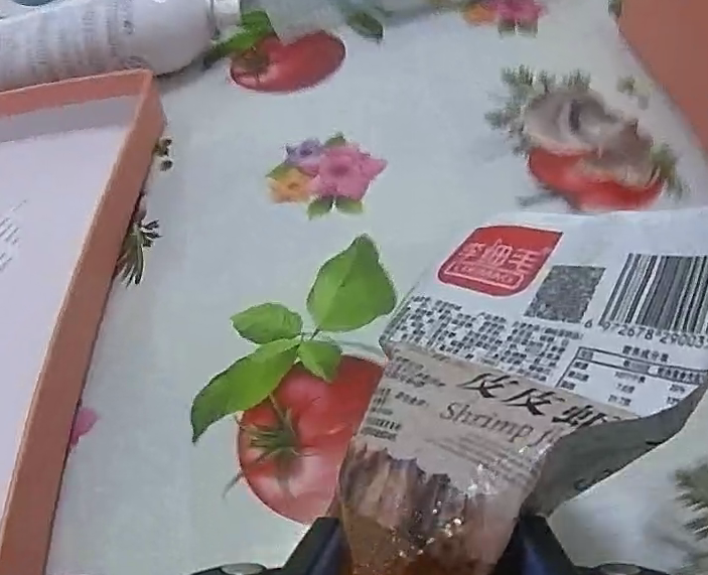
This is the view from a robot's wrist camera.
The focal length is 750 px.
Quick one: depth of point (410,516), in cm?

14.0

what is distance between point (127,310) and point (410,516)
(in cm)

21.1

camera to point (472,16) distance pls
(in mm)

439

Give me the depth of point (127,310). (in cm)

31.7

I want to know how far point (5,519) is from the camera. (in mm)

220

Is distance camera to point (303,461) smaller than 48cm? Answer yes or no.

Yes.

